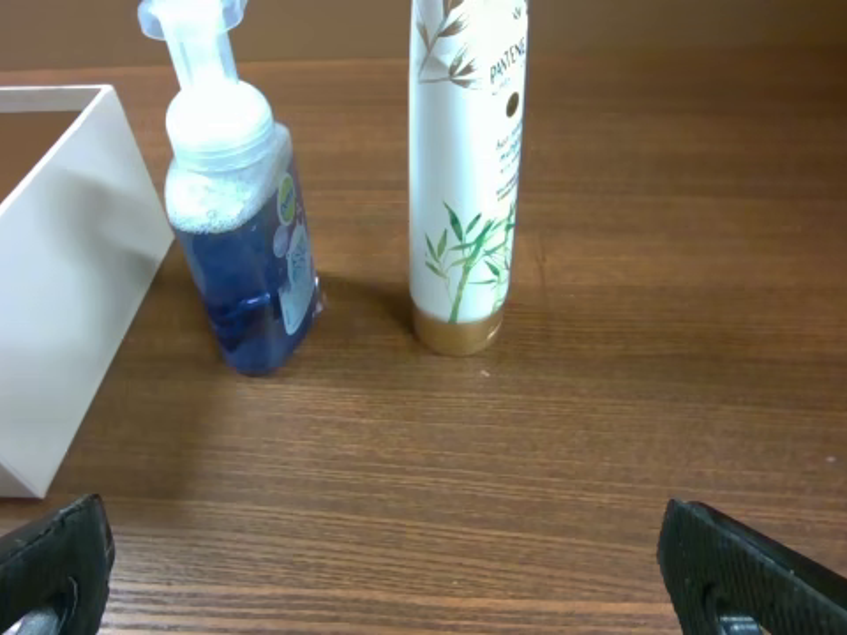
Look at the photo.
Q: With the photo rotated by two full turns, is the blue pump bottle at [242, 230] to the right or left of the white tube?
A: Left.
Q: When the blue pump bottle at [242, 230] and the white tube are slid together sideways, which edge of the white tube makes contact, right or left?
A: Left.
